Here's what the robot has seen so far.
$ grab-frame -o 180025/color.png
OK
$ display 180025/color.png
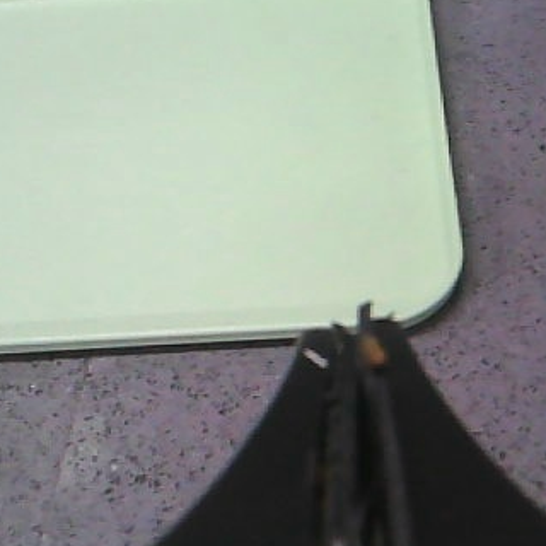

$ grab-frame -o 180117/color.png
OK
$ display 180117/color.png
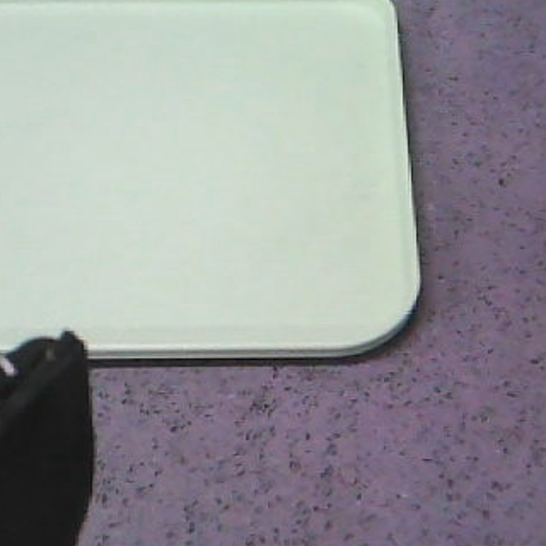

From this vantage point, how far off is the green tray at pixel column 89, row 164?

400 mm.

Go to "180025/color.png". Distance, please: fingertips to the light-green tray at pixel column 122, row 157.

302 mm.

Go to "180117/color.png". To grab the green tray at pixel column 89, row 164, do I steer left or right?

Left.

